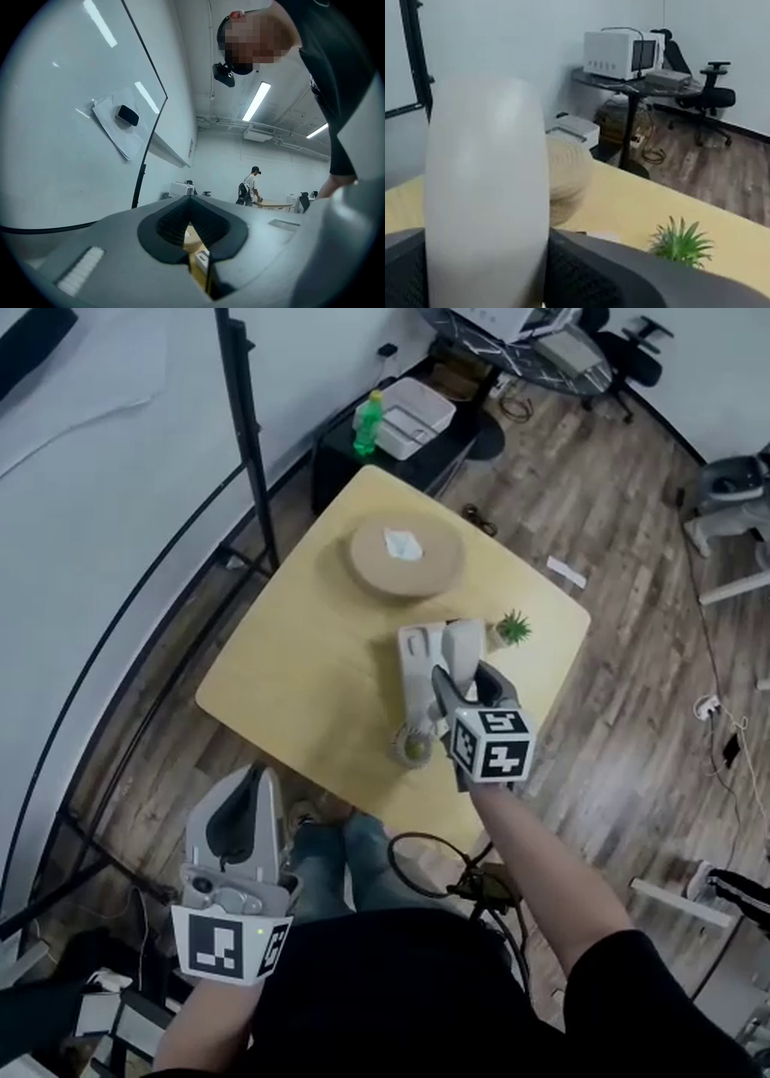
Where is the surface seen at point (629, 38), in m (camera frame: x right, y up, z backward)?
(0.286, 0.560, -1.048)

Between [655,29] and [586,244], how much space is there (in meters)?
2.89

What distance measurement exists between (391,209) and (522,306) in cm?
37.1

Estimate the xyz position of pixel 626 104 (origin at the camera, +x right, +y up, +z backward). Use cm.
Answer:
(45.2, 43.7, -203.0)

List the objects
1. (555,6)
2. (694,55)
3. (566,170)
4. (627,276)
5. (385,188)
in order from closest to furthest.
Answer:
1. (627,276)
2. (566,170)
3. (385,188)
4. (555,6)
5. (694,55)

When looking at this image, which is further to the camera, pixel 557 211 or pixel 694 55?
pixel 694 55

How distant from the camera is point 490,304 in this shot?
72 millimetres

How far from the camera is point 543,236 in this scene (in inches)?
3.45

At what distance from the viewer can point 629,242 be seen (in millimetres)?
323

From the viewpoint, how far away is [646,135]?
6.973 ft

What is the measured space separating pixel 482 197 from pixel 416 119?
862mm

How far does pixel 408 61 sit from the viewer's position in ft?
1.26

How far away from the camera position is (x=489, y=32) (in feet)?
2.79

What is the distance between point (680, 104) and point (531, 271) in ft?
9.24

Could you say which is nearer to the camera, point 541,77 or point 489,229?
point 489,229

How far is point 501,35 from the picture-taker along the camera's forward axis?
0.91 metres

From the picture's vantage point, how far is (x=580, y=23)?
4.542 ft

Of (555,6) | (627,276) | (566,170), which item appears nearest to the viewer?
(627,276)

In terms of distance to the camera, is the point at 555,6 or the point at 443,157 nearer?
the point at 443,157

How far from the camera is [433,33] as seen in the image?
24.99 inches

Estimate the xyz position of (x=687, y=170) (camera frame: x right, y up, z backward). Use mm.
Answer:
(956, -151, -1971)

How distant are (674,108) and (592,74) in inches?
72.83

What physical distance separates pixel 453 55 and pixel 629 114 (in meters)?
1.14
